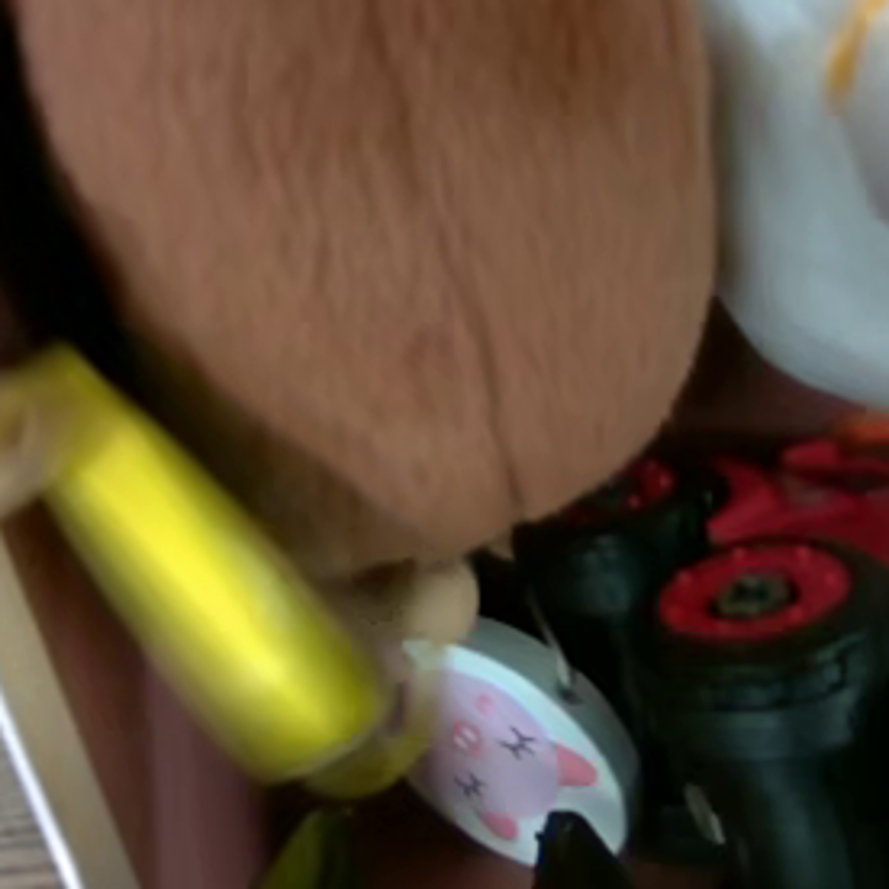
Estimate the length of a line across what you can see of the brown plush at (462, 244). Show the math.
True size ≈ 5.8 cm
Edges: (98, 244), (713, 244)
Apparent size = 713 − 98 = 615 px
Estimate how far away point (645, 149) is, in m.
0.096
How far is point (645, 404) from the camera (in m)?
0.110
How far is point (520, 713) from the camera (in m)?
0.160
